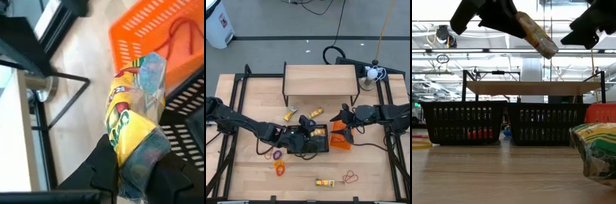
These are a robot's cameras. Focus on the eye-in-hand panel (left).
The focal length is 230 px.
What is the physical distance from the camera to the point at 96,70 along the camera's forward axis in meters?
0.456

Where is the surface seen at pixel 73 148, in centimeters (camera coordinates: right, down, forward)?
(-6.1, 9.8, 49.3)

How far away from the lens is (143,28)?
338 millimetres

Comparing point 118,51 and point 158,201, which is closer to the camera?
point 158,201

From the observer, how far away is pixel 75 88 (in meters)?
0.510

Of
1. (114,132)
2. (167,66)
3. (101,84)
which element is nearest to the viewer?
(114,132)

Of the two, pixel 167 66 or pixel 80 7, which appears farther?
pixel 167 66

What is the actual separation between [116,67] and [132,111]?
0.235 metres

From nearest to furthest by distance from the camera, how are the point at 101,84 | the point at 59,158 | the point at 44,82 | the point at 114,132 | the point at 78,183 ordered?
the point at 78,183 < the point at 114,132 < the point at 101,84 < the point at 59,158 < the point at 44,82

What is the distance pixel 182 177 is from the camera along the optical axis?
65mm

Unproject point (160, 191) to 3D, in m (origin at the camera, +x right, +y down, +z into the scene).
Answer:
(0.019, 0.028, 0.073)

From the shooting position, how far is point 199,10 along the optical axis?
0.944 feet

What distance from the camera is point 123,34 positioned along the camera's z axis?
1.129 ft

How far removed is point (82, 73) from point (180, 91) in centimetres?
28.7

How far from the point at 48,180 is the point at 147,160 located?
1.622 feet

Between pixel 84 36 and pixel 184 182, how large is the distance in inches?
18.81

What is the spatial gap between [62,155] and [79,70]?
0.197 metres

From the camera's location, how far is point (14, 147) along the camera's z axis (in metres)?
0.343

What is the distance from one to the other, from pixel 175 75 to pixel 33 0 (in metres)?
2.830

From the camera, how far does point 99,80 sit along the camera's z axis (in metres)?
0.444

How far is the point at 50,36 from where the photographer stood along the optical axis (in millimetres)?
611

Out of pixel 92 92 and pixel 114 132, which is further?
pixel 92 92

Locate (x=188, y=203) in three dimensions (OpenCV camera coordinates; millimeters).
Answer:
(21, 24, 54)
